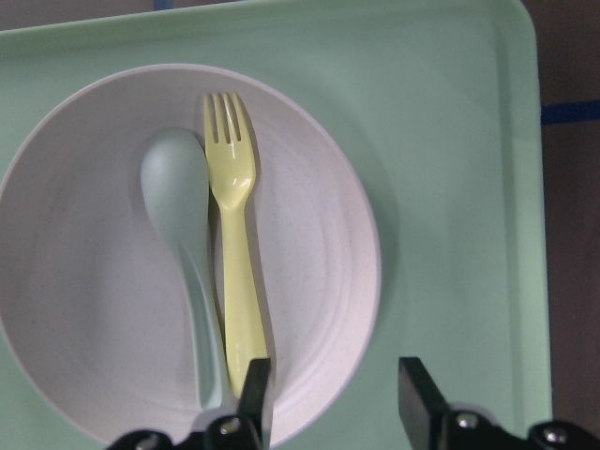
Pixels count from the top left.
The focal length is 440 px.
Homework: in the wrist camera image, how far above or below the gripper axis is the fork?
93 mm up in the tool frame.
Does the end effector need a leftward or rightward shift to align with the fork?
The answer is left.
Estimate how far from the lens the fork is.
Roughly 222 mm from the viewpoint.
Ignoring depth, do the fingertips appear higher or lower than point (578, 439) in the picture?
In the picture, the fingertips appear higher than point (578, 439).
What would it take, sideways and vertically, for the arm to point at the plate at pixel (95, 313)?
That's 128 mm to the left and 1 mm up.
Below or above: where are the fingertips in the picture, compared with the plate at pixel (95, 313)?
The fingertips appear below the plate at pixel (95, 313) in the picture.
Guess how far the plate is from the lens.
About 242 mm from the camera.
